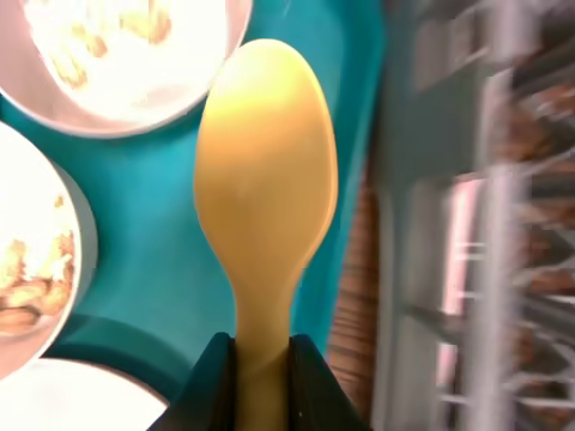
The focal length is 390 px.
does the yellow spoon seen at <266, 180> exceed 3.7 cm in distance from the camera Yes.
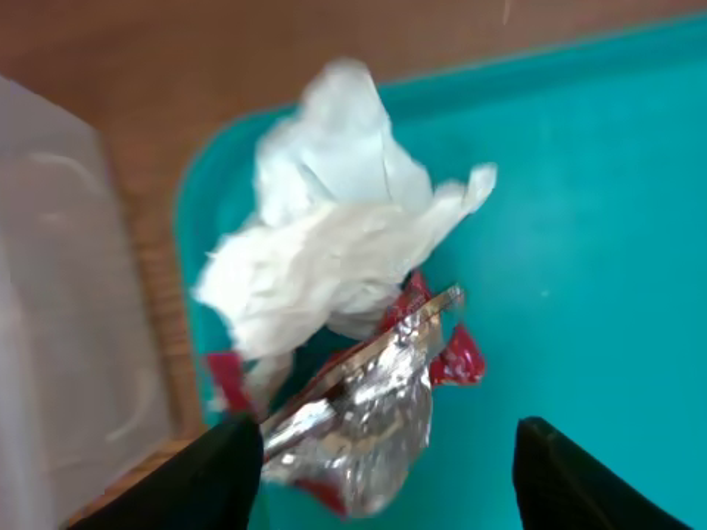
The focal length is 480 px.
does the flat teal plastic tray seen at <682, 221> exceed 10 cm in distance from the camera Yes.
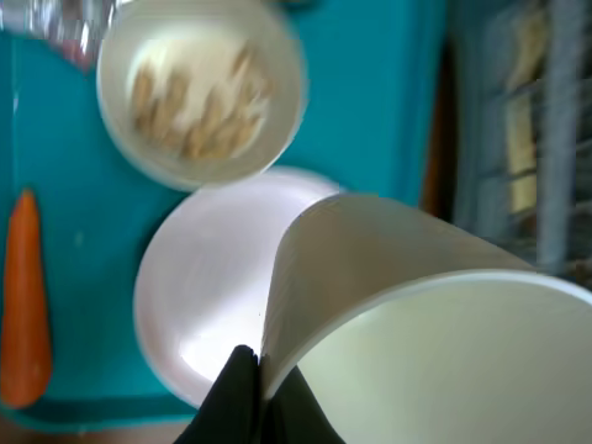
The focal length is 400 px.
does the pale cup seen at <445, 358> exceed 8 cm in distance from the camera Yes.
